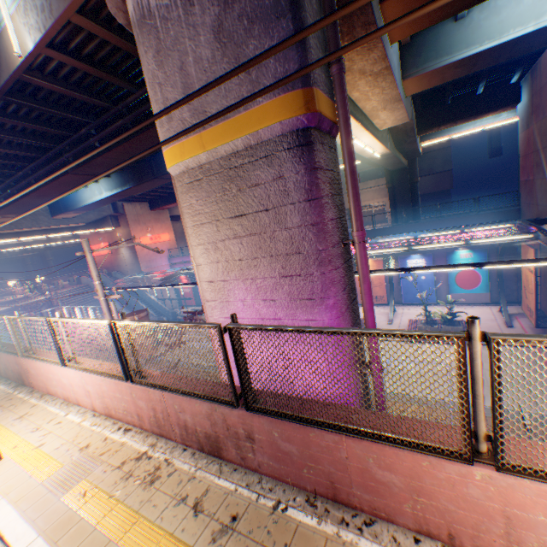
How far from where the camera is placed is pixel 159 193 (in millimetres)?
33344

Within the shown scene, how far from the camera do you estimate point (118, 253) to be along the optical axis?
36719mm

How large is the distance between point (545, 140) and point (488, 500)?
18882 mm

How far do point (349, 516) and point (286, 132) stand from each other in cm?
498

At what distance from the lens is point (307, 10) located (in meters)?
3.79

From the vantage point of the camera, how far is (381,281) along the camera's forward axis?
24.8 meters

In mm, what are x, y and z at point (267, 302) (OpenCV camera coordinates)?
(-103, 544, 5047)

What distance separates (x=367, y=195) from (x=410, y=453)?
45.1 metres

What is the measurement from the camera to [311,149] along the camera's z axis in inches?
161

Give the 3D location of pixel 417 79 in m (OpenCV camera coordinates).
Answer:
(5.80, -7.80, 11.02)

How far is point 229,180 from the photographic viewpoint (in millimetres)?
4789

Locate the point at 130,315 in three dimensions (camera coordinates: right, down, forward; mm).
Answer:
(-5001, 1478, 9555)

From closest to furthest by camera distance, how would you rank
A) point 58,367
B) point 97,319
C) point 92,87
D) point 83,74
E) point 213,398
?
1. point 213,398
2. point 97,319
3. point 58,367
4. point 83,74
5. point 92,87

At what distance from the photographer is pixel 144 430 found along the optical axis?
16.8 ft

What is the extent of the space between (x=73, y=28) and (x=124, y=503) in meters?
11.2

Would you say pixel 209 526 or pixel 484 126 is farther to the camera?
pixel 484 126

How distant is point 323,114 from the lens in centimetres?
409

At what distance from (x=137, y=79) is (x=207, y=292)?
9.46 metres

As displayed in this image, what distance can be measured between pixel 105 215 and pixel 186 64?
3302cm

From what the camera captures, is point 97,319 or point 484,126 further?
point 484,126

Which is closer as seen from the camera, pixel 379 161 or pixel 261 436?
pixel 261 436

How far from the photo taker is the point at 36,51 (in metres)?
7.82

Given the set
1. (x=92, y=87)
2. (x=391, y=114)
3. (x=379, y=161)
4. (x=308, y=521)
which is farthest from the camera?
(x=379, y=161)
